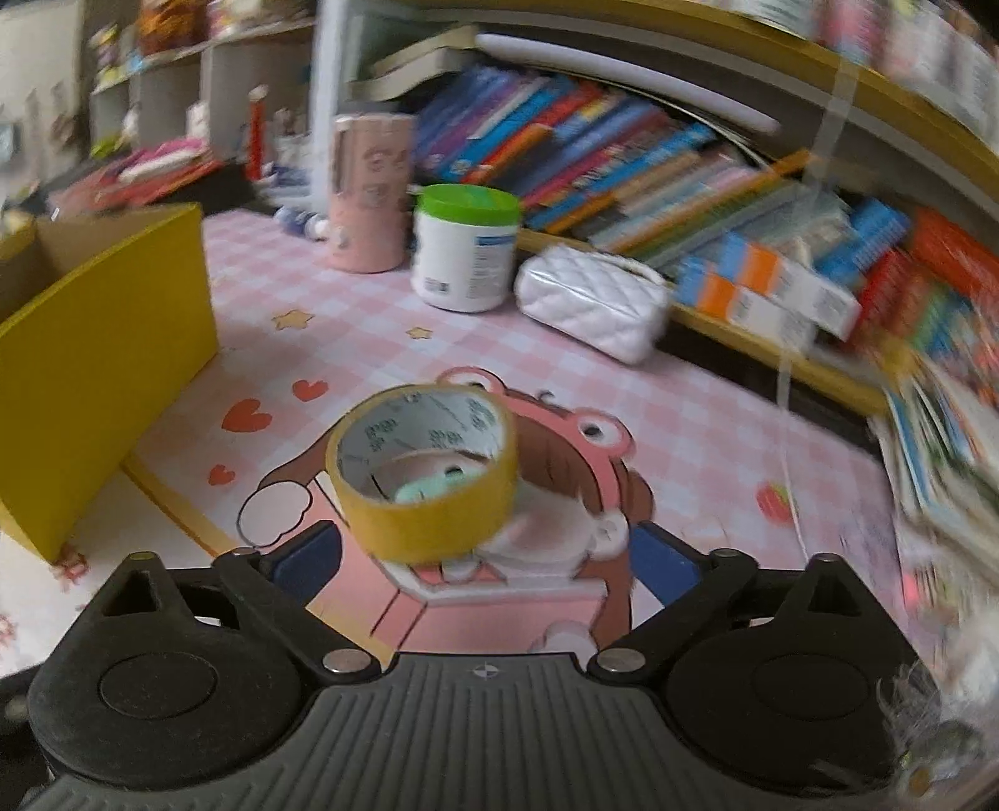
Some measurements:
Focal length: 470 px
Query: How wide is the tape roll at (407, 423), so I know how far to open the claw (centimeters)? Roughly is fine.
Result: 8 centimeters
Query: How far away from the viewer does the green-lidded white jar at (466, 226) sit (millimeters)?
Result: 362 millimeters
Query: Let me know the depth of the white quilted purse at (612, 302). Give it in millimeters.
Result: 356 millimeters
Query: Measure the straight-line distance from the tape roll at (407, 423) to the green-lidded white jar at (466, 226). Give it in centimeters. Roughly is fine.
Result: 20 centimeters
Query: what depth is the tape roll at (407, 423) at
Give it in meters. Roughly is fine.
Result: 0.25 meters
